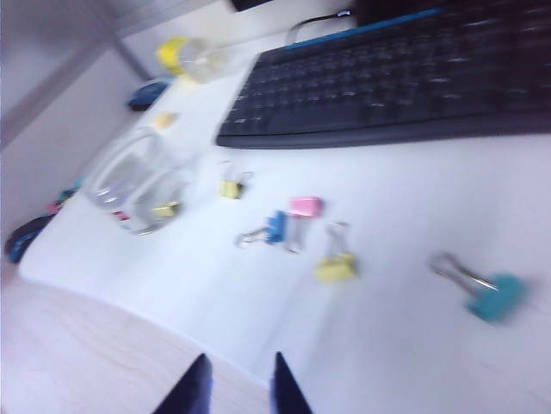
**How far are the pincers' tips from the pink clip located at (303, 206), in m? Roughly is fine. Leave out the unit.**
0.22

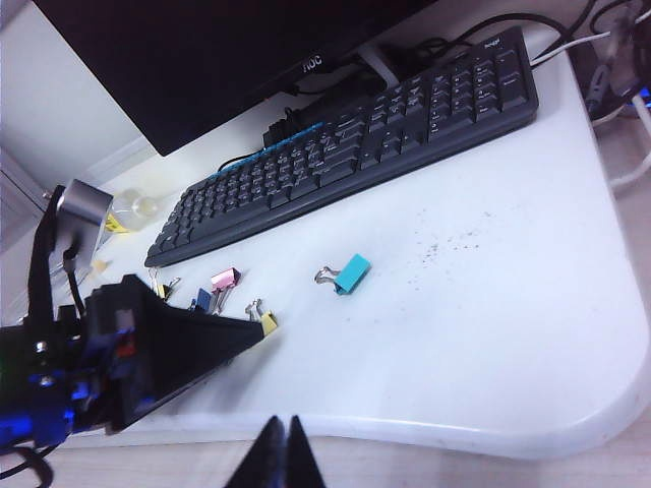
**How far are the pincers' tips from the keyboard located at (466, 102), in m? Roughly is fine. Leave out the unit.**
0.33

